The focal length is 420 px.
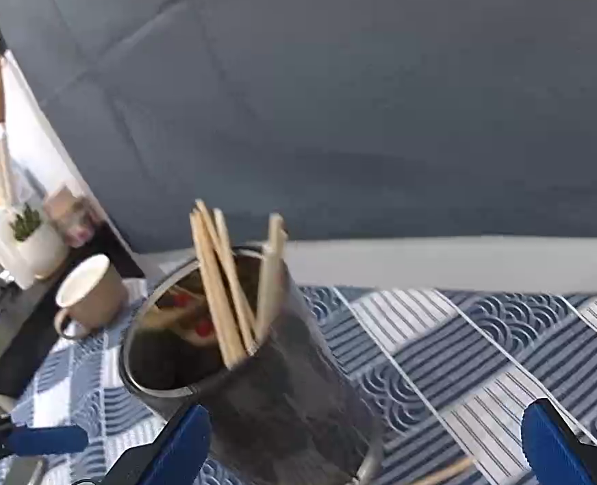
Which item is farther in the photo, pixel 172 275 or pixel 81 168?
pixel 81 168

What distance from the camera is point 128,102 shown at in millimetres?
469

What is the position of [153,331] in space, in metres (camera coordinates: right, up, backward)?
(-0.088, -0.050, -0.238)

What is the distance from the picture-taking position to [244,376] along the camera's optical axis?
0.571ft

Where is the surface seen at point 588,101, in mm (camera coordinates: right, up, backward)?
(216, 117, -256)

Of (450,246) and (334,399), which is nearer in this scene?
(334,399)

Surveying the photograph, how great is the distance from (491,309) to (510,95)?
18.1 cm

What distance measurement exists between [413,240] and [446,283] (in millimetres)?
70

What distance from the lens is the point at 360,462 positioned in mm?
254

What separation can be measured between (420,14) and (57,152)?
600 mm

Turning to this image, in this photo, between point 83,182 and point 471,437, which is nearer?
point 471,437

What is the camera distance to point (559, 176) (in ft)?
1.013

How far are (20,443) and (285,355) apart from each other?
193mm

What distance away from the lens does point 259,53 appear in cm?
35.9

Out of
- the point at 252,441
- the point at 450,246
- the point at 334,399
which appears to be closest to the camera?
the point at 252,441

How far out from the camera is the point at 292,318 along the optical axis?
0.196 meters

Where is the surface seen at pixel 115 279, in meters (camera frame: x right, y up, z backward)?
(-0.261, -0.046, -0.557)

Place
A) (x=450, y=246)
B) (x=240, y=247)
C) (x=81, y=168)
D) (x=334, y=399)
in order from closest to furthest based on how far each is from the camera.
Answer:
1. (x=334, y=399)
2. (x=240, y=247)
3. (x=450, y=246)
4. (x=81, y=168)

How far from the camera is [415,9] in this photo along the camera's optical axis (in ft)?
0.909

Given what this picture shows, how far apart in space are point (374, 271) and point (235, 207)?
192 millimetres

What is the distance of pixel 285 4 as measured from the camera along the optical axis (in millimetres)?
316

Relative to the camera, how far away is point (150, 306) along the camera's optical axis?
9.42 inches

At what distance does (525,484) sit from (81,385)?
504 millimetres
